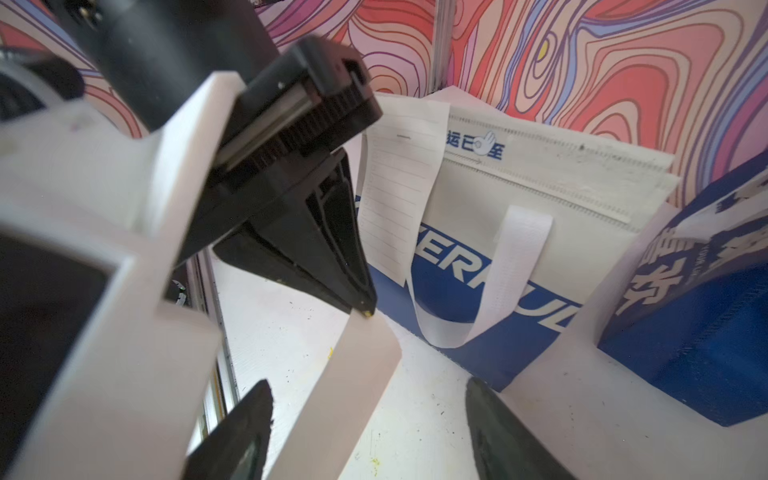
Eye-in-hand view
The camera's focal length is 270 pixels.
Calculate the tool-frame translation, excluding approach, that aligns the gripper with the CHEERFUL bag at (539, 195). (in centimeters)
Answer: Right: 10.8 cm and up: 3.4 cm
